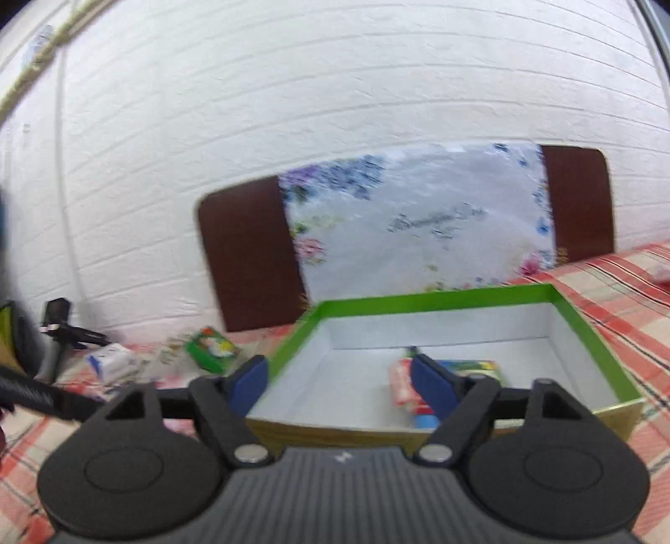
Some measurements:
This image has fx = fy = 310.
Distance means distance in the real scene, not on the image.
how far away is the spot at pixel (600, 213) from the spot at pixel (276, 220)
65.6 cm

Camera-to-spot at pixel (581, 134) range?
45.6 cm

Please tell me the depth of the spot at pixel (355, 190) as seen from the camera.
48.3 cm

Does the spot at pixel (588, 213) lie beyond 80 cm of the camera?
no

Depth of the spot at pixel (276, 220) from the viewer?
49.8 cm

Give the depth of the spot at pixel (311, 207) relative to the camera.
49.1 cm

